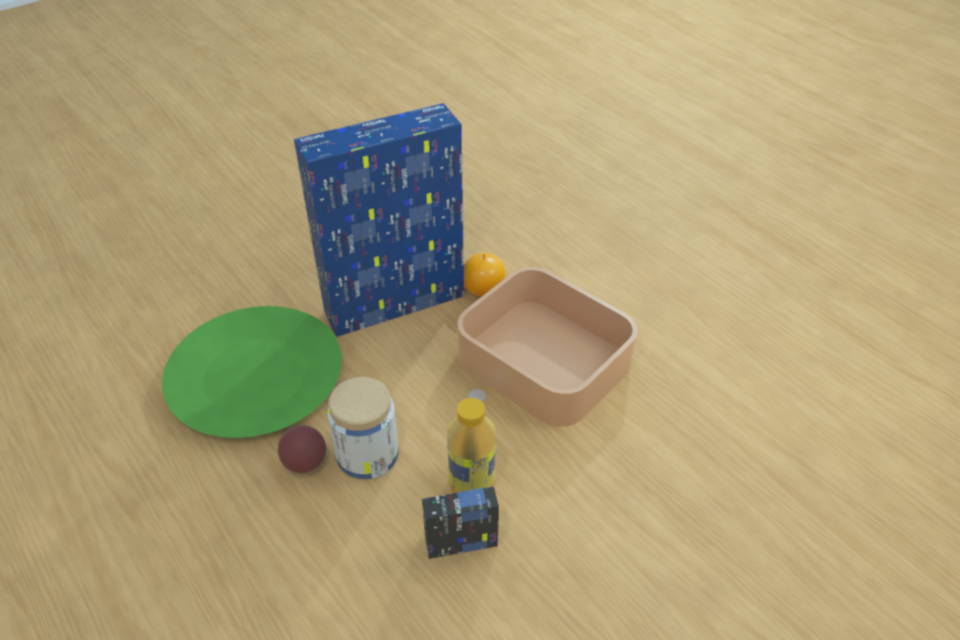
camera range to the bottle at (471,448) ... 91.9 centimeters
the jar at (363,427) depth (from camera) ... 93.9 centimeters
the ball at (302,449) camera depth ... 97.9 centimeters
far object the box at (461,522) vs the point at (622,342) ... The point at (622,342)
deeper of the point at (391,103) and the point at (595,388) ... The point at (391,103)
